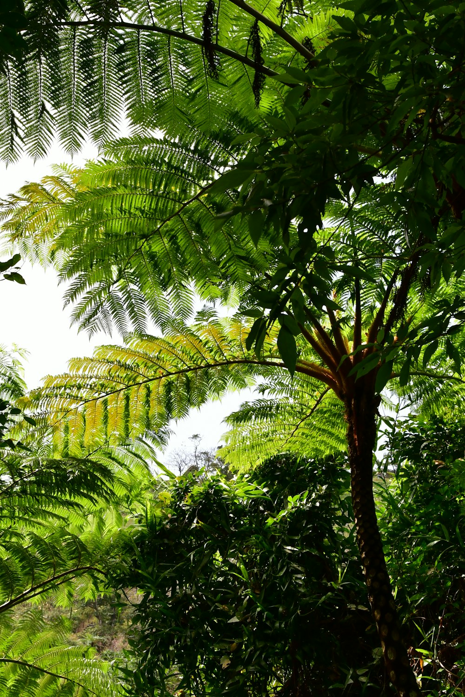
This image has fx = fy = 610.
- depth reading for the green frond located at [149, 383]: 4.88 meters
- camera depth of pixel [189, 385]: 4.81 meters
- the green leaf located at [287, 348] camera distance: 1.88 meters
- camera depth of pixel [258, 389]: 5.61 meters
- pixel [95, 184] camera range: 4.02 meters
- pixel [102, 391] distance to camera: 4.81 meters
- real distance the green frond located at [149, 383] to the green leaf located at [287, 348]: 3.12 meters
